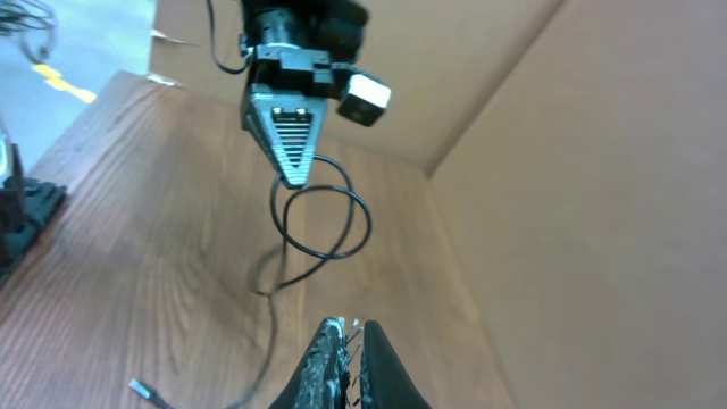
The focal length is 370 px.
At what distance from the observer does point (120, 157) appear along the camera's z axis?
0.638 metres

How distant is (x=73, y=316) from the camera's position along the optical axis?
0.432 meters

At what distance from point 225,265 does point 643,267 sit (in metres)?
0.611

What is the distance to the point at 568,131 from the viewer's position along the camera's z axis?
2.268ft

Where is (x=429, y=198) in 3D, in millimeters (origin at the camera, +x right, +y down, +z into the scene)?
(189, -12, 1004)

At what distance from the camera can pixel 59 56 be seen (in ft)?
6.724

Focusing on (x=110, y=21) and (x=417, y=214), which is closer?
(x=417, y=214)

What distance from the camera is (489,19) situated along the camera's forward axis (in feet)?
2.808

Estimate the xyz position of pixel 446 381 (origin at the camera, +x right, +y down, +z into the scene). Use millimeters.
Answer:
(142, 292, 601)

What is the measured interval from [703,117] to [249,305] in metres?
0.686

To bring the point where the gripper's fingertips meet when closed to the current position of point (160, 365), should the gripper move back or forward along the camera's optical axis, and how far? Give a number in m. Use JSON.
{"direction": "forward", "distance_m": 0.341}

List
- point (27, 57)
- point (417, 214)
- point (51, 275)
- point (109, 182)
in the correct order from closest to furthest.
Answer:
point (51, 275), point (109, 182), point (417, 214), point (27, 57)

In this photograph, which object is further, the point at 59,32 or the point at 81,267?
the point at 59,32

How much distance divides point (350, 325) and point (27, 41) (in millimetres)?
2560

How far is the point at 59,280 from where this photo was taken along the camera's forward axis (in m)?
0.453

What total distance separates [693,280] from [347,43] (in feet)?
1.678

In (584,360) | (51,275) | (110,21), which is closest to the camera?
(51,275)

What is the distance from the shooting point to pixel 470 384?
0.618 meters

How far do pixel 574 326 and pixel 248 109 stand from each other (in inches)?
22.64

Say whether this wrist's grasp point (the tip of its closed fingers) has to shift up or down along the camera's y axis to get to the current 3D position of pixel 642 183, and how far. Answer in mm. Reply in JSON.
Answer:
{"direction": "up", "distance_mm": 63}

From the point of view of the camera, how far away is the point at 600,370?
526 mm

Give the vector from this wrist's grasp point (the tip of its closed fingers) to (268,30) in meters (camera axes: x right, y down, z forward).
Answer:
(-0.080, -0.186, 0.228)

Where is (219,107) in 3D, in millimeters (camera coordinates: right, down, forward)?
(-336, -228, 881)

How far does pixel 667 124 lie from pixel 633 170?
0.255 feet

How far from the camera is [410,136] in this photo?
1.050 m

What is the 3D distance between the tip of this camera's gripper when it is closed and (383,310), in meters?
0.577

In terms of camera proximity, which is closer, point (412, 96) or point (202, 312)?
point (202, 312)
